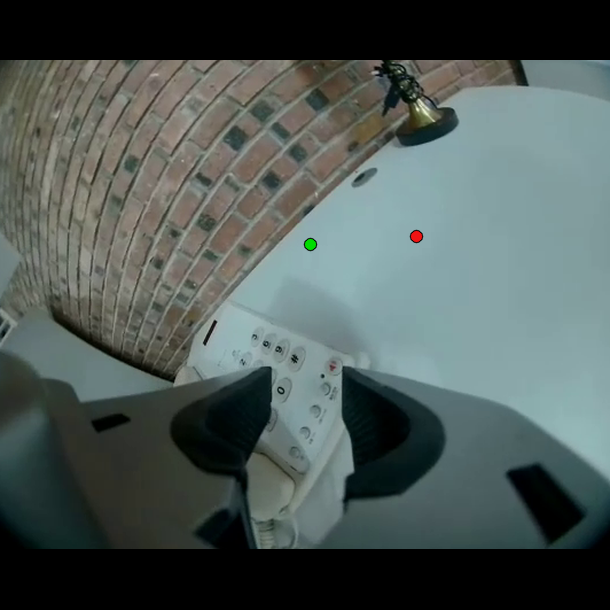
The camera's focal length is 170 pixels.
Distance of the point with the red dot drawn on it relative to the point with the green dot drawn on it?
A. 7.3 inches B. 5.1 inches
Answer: A
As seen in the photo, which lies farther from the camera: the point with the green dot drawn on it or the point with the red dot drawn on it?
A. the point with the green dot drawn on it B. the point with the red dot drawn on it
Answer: A
